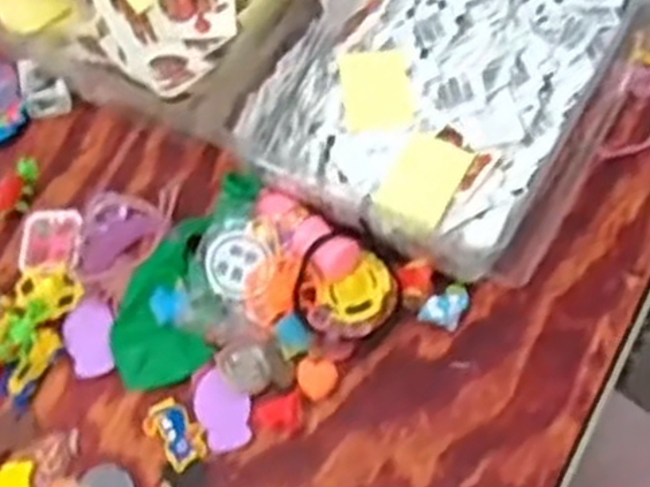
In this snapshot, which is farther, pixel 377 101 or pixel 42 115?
pixel 42 115

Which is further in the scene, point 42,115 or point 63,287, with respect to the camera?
point 42,115

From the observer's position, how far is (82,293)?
17.84 inches

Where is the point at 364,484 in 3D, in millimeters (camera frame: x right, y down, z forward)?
(16, 99, 415)

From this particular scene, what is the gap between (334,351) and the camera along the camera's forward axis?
17.04 inches

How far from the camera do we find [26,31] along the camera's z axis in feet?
1.62

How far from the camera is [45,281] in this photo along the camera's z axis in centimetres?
45.6

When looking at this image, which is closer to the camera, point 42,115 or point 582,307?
point 582,307

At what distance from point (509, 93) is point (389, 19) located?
73 mm

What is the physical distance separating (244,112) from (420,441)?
16.6 centimetres

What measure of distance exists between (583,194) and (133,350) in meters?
0.22

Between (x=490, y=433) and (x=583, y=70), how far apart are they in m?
0.17

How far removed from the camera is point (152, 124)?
1.652ft

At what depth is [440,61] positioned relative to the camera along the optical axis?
46.1 cm

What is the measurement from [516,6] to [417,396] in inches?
7.57

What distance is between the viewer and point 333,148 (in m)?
0.45

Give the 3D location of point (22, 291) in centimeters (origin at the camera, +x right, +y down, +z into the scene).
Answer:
(-13.7, 2.2, 45.4)

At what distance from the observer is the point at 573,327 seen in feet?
1.43

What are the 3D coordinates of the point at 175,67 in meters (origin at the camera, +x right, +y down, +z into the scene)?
(-0.070, -0.082, 0.464)

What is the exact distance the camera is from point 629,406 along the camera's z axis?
0.56 meters

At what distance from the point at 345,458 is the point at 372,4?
220 millimetres
